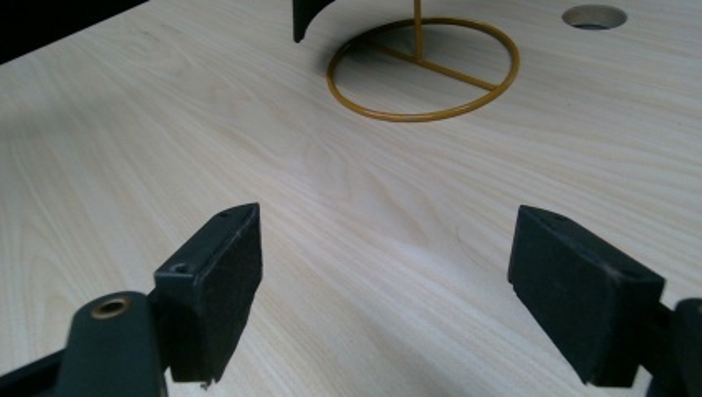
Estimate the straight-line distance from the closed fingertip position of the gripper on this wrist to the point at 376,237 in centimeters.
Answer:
9.3

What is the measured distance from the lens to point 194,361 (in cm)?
6.7

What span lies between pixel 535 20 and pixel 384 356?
0.32m

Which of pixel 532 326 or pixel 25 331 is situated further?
pixel 25 331

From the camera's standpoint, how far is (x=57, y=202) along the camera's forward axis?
27.0 cm

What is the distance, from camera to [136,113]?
1.100 feet

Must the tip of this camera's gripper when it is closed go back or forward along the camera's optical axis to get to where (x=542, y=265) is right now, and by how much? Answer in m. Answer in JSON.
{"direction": "back", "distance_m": 0.028}

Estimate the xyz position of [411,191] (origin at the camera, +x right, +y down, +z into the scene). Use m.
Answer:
(0.037, -0.004, 0.221)

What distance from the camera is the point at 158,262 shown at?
218mm

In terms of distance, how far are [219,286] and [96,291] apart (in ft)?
0.62

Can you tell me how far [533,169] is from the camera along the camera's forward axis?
0.22 meters

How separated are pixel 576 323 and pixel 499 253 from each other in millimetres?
116

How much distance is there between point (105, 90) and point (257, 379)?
1.188ft

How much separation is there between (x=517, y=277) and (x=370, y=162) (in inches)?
6.21

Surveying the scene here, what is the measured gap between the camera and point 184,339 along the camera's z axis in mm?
66

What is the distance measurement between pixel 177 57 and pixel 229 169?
8.63 inches

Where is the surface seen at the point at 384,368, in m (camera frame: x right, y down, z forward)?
(0.015, 0.076, 0.159)

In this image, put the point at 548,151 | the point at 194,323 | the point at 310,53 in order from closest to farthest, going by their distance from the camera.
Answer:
the point at 194,323, the point at 548,151, the point at 310,53

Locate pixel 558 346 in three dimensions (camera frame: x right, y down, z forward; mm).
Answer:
(46, 33, 79)

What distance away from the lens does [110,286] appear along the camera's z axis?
211mm

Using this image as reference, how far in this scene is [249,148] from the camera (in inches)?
10.80

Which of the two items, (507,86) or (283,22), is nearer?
(507,86)

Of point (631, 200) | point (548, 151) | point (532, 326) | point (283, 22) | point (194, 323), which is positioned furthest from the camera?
point (283, 22)

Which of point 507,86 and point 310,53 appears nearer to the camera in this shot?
point 507,86

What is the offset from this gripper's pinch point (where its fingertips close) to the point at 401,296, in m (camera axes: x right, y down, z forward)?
(0.017, 0.043, 0.067)

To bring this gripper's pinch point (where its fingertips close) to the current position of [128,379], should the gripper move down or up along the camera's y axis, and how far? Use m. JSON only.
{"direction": "down", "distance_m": 0.017}

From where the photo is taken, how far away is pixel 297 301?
0.19 meters
